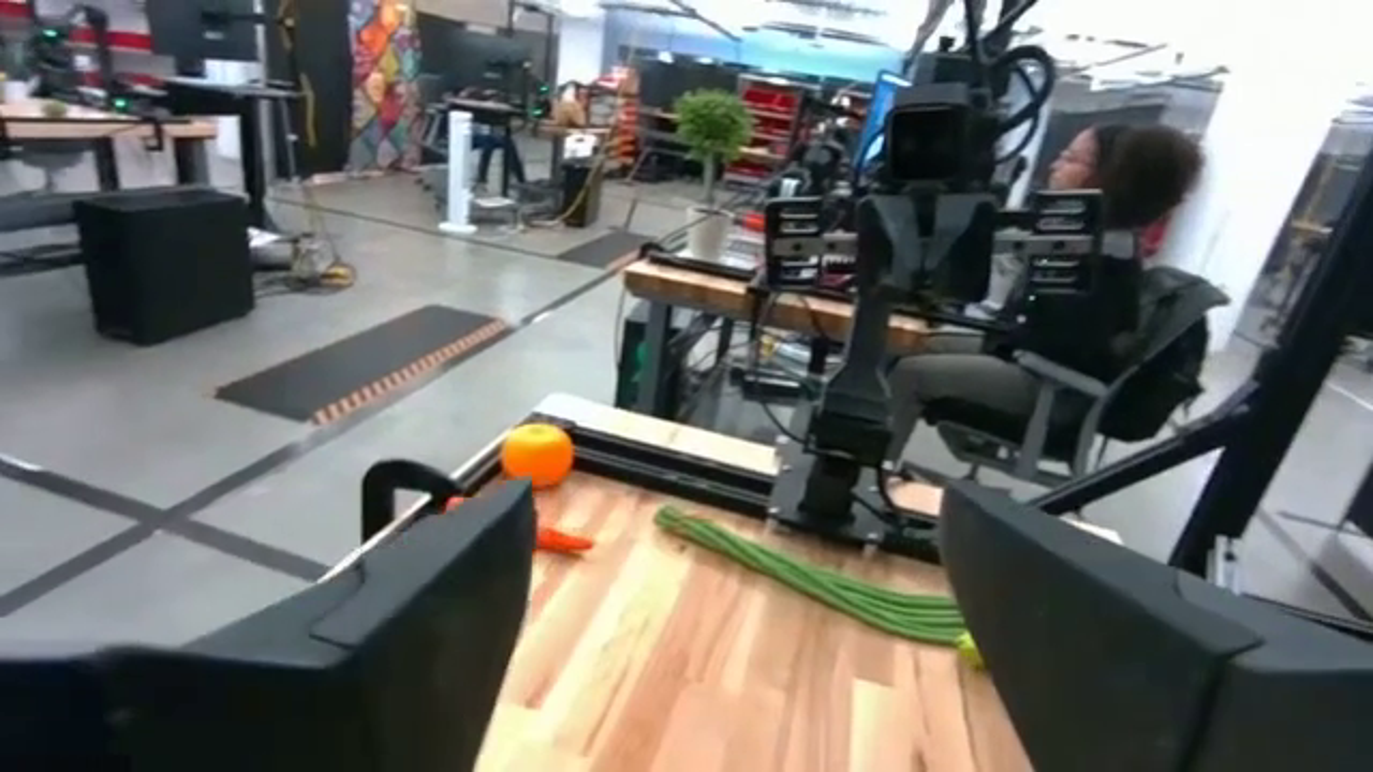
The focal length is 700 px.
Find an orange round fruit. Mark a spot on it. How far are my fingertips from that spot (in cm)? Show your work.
Where the fingertips would meet: pixel (755, 513), depth ≈ 11.0 cm
Orange round fruit: pixel (537, 449), depth ≈ 75.7 cm
Forward = object depth − fingertip depth = 75.7 − 11.0 = 64.7 cm
Right of the fingertips ≈ -17.7 cm
Down from the fingertips ≈ 4.4 cm
Straight-line distance = √(forward² + right² + down²) = √(64.7² + (-17.7)² + 4.4²) = 67.2 cm
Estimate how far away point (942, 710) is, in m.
0.56
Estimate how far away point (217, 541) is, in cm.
186.8
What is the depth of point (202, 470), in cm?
214.9
